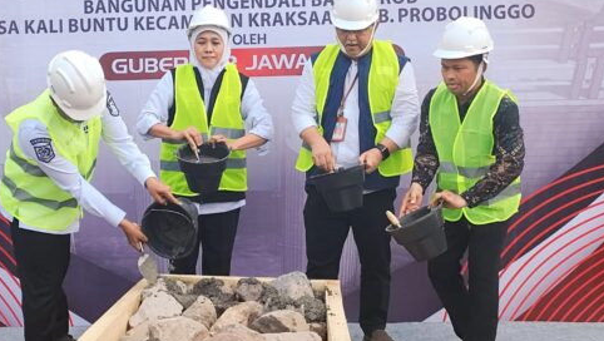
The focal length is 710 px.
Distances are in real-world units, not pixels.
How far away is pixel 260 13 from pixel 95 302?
75.6 inches

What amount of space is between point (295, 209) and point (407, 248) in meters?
1.26

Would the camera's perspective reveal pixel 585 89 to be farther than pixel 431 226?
Yes

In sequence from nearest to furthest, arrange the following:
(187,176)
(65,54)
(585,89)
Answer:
1. (65,54)
2. (187,176)
3. (585,89)

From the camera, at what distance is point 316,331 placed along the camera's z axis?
2818 mm

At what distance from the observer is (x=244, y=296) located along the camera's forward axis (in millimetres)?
3082

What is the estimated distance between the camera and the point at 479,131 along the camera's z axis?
296 centimetres

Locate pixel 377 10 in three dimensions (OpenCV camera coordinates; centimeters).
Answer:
(37, -79, 356)

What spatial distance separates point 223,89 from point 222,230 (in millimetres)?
704

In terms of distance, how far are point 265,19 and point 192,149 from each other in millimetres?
934

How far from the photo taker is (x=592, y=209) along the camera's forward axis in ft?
13.2

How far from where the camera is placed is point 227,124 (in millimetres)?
3560

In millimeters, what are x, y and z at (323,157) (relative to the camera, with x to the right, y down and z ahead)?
(98, -59, 3213)

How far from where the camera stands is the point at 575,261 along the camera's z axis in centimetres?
409

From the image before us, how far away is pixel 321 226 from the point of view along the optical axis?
3451 millimetres

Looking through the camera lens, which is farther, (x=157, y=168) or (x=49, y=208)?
(x=157, y=168)

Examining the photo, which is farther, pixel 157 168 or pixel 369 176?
pixel 157 168

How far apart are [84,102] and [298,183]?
62.0 inches

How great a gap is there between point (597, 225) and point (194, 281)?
229 centimetres

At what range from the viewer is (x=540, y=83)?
3.92 m

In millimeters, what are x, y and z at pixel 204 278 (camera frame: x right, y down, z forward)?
(-435, 485, 3166)

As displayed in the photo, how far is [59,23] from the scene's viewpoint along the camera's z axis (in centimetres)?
387

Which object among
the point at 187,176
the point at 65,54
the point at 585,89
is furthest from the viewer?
the point at 585,89
